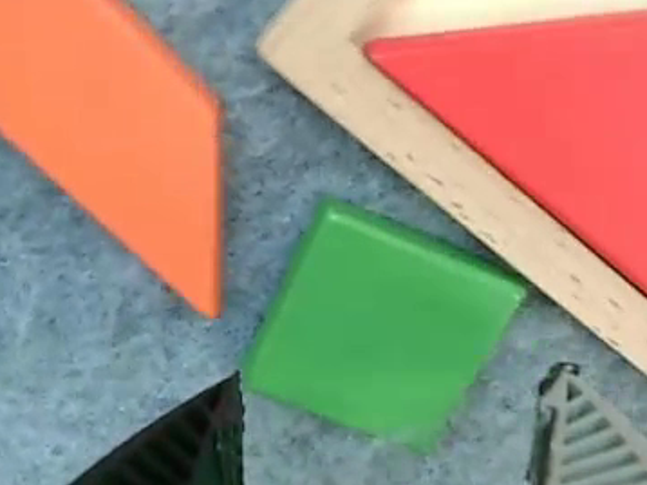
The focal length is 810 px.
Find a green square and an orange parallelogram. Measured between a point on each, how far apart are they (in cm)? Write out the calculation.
Green square: at (380, 323), depth: about 13.3 cm
Orange parallelogram: at (78, 73), depth: about 11.5 cm
Gap in the image plane: about 5.7 cm
Depth gap = 13.3 - 11.5 = 1.8 cm
Distance = sqrt(gap in the image plane^2 + depth gap^2) = sqrt(5.7^2 + 1.8^2) = 6.0 cm
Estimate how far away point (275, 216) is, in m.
0.134
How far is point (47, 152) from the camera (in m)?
0.120
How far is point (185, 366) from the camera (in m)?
0.146
